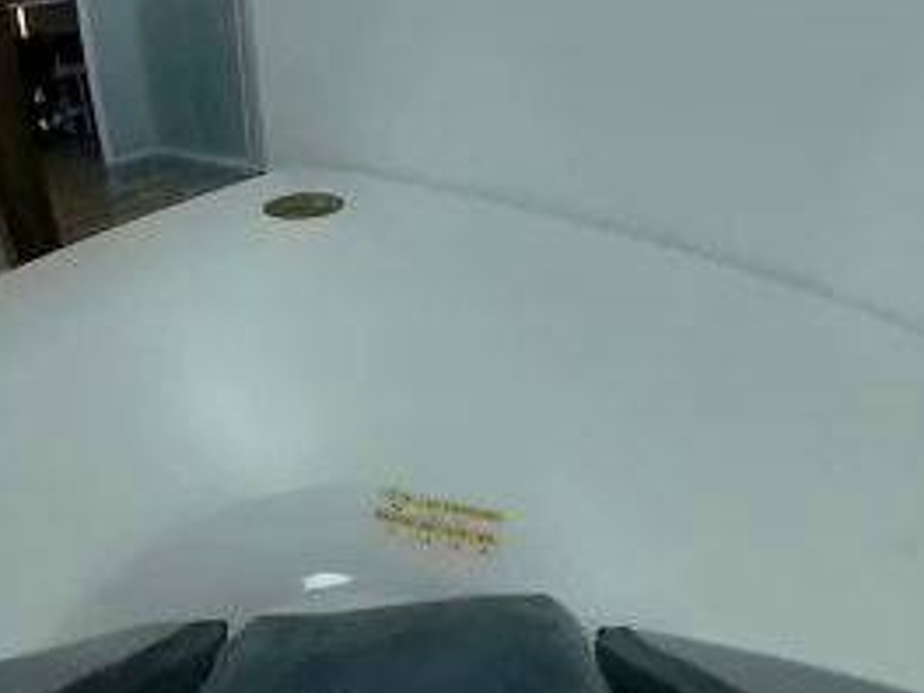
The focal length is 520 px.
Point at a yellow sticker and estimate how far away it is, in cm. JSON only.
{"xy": [463, 526], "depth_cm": 16.4}
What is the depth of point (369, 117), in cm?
45.6
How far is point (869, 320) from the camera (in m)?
0.264
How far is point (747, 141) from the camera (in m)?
0.294
